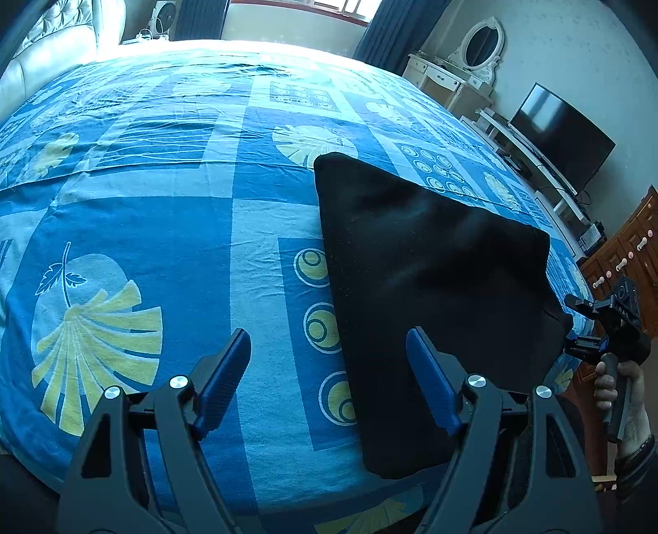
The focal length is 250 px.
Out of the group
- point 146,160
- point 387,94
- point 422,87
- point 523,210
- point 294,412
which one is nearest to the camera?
point 294,412

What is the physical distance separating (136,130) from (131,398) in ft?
1.155

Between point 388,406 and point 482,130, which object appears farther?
point 482,130

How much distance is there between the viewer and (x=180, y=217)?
183 mm

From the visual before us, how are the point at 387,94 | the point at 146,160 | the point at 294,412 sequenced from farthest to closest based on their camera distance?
1. the point at 387,94
2. the point at 146,160
3. the point at 294,412

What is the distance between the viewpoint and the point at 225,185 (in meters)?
0.218

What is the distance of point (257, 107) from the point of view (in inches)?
13.80

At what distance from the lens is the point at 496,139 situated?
1558mm

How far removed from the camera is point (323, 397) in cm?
14.2

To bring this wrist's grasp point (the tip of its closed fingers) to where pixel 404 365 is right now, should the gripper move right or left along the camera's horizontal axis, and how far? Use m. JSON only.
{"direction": "right", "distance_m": 0.049}

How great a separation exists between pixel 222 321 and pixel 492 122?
2167 mm

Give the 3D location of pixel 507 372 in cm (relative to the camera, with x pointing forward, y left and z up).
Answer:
(17.7, -16.8, -10.1)

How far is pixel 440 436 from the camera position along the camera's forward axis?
0.126m

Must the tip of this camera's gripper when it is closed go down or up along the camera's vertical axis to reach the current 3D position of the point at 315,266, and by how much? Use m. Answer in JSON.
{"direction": "up", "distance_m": 0.033}

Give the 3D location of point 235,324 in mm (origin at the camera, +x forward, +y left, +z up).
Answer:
(151, 59, -38)

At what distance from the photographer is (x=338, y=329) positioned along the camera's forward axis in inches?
6.39

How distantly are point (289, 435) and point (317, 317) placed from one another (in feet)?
0.270

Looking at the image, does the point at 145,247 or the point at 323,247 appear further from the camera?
the point at 323,247

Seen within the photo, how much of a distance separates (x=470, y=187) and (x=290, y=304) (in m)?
0.419

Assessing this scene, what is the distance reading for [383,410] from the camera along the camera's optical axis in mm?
132

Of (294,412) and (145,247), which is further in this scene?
(145,247)

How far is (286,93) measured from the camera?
1.409ft

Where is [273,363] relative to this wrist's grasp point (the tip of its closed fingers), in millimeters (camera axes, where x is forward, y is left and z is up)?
(14, 33, -26)

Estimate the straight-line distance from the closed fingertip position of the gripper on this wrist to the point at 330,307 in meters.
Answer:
0.050

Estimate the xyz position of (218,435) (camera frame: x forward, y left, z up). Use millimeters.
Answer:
(108, 61, -95)

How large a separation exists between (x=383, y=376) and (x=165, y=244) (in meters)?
0.181

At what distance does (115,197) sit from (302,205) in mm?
188
